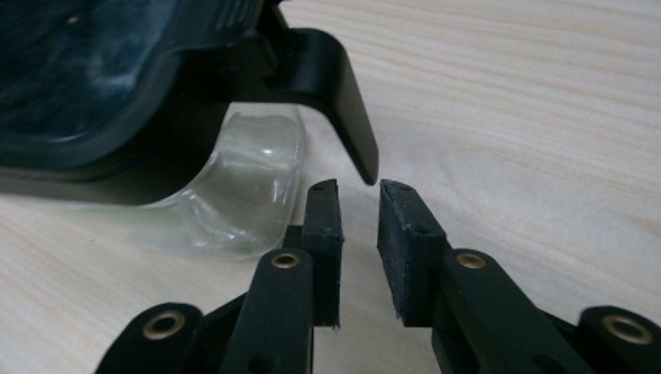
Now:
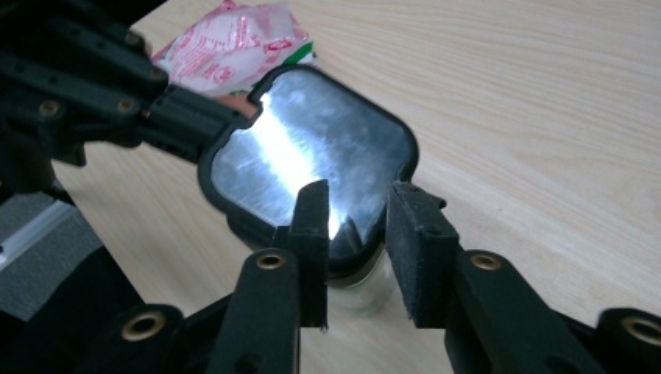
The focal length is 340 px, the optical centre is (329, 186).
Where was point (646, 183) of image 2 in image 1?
[407, 138]
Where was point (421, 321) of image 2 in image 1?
on the gripper
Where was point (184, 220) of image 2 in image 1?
out of view
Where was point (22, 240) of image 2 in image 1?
out of view
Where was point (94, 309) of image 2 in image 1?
out of view
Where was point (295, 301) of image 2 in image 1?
on the gripper
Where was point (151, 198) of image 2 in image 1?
out of view
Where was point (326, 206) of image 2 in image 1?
on the gripper
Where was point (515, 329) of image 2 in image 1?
on the gripper
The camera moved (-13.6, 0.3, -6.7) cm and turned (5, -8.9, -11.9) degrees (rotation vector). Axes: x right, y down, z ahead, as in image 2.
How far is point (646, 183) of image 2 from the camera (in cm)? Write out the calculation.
In image 1: (407, 138)
Lens distortion: small
Without the rotation = (407, 138) rotated by (-5, 8.9, 11.9) degrees = (470, 190)
Shift in x = 470 - 646 = -176 px
Pixels from centre = 470 - 329 = 141 px
Depth = (focal length × move right - pixels from centre × move ahead) / shift = (340 × (-13.6) - 141 × (-6.7)) / (-176) = (-4624 - (-944.7)) / (-176) = -3679.3 / (-176) = 20.9 cm
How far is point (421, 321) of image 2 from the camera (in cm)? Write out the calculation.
In image 1: it moves with the camera, so can't triangulate
Depth ≈ 7.8 cm
